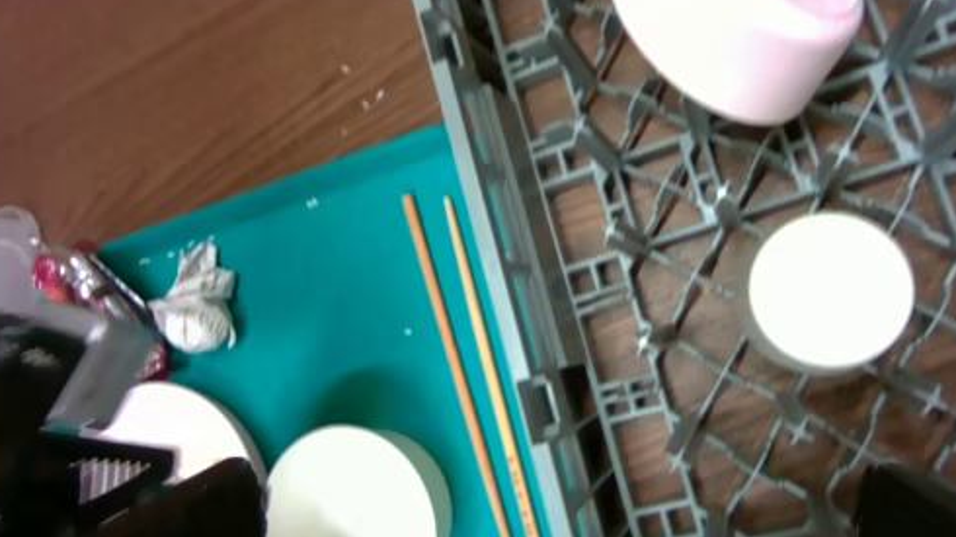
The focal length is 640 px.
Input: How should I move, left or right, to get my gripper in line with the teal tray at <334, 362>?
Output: left
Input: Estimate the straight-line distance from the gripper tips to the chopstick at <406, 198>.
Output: 350 mm
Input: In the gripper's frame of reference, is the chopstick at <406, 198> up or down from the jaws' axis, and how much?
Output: 64 mm down
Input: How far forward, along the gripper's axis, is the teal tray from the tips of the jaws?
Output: 293 mm
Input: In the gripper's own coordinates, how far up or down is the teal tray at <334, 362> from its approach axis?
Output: 170 mm down
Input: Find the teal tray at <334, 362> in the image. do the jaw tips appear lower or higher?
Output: lower
